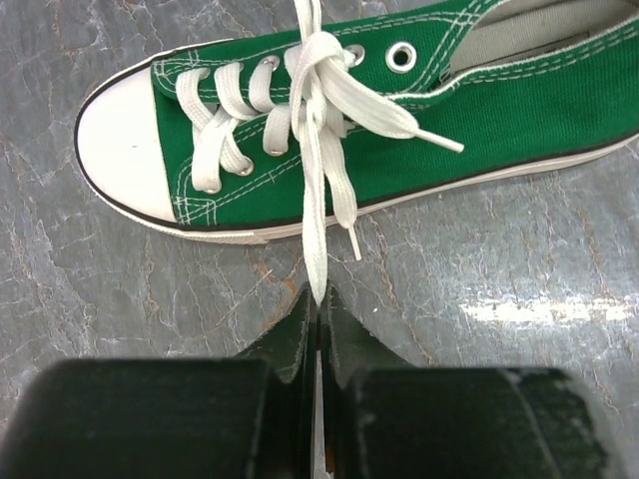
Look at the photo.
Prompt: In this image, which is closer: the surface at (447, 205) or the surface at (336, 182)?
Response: The surface at (336, 182) is in front.

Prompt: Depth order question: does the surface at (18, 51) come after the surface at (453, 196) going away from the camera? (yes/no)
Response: yes

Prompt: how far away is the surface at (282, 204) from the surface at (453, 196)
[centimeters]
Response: I get 8.0 cm.

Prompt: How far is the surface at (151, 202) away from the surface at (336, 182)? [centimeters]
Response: About 9.0 cm, straight-line.

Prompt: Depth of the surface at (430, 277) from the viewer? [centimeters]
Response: I'd estimate 18.8 cm.

